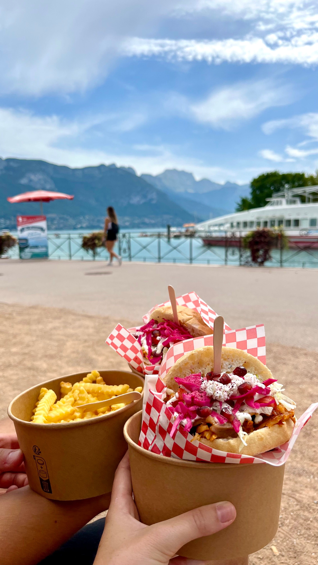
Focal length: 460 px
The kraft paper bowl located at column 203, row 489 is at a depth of 377 mm.
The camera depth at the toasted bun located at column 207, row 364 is 446 mm.
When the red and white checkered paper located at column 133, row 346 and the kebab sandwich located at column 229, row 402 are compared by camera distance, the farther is the red and white checkered paper.
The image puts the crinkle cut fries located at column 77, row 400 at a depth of 537 mm.
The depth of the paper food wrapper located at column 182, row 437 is 380 mm.
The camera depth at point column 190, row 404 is 406 mm.
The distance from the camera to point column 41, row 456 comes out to 459 mm.
